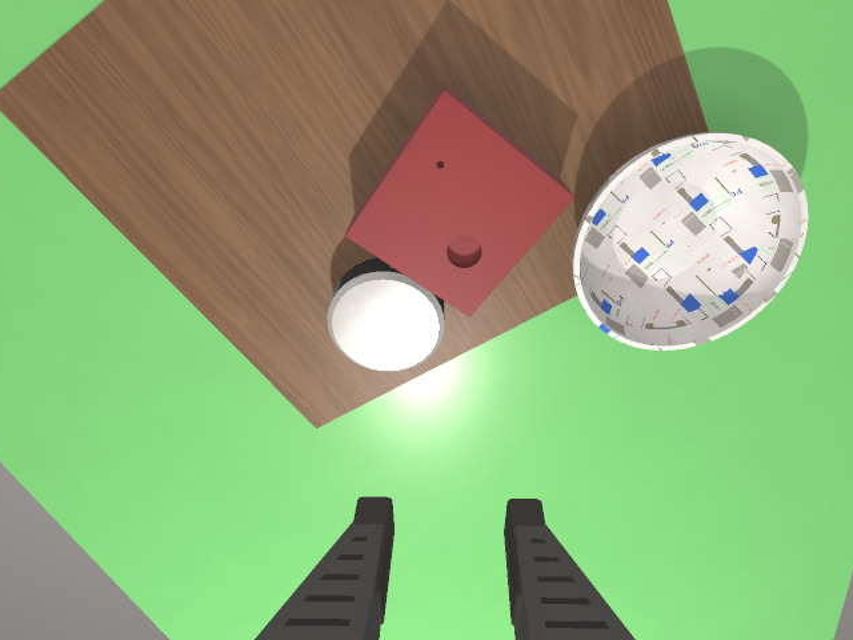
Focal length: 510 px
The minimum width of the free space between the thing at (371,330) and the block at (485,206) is 0.5cm.
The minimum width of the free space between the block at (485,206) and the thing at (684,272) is 1.3cm.
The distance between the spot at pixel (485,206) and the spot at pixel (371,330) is 12.5cm.
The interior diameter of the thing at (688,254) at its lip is 14.5cm.
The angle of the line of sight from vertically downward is 30 degrees.
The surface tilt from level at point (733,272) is 41 degrees.
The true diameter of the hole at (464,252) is 2.3cm.
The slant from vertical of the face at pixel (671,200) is 90 degrees.
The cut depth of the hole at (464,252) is 0.7cm.
